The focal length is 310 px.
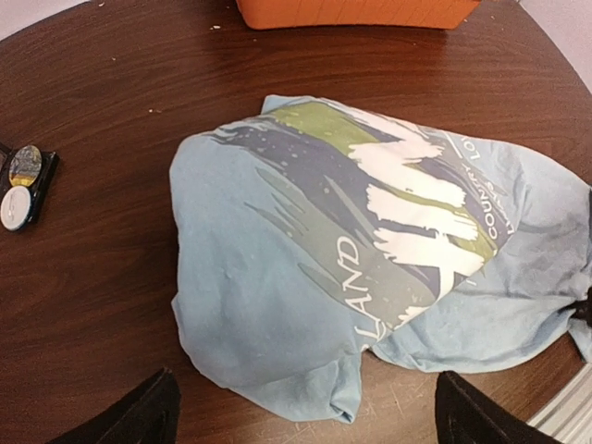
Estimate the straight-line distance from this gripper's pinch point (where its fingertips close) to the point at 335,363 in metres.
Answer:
0.091

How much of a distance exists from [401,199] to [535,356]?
9.08 inches

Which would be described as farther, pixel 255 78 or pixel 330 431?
pixel 255 78

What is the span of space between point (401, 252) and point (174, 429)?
152 mm

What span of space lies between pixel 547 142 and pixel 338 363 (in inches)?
16.24

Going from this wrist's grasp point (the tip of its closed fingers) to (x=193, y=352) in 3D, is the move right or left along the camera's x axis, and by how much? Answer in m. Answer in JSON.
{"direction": "left", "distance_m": 0.064}

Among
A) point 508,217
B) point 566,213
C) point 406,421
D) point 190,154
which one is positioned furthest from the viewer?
point 566,213

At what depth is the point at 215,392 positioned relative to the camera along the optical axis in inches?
7.80

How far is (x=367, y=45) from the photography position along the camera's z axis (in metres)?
0.328

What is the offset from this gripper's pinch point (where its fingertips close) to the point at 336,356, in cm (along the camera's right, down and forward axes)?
(1.7, 1.5, 6.6)

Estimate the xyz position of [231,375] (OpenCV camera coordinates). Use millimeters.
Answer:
(-40, 80, 158)

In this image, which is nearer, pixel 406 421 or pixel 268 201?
pixel 268 201

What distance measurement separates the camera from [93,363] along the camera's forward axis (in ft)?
0.619

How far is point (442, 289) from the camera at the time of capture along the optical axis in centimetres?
19.2

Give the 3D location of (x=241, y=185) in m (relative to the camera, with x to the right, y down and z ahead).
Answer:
(-0.033, -0.025, 0.164)

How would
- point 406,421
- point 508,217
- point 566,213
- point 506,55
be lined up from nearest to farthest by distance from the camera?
1. point 406,421
2. point 508,217
3. point 566,213
4. point 506,55

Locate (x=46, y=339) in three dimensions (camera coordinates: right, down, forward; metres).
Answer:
(-0.212, 0.089, 0.186)

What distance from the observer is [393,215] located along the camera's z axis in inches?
7.36

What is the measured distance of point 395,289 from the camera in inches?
6.84

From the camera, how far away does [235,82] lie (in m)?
0.282

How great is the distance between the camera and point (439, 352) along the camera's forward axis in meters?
0.226

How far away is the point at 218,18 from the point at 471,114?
1.079ft

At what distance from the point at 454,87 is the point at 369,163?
0.783ft

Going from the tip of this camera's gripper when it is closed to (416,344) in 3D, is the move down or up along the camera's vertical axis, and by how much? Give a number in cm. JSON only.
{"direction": "down", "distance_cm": 3.6}

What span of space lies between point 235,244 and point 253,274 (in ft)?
0.061

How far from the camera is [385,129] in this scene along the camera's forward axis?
0.232 meters
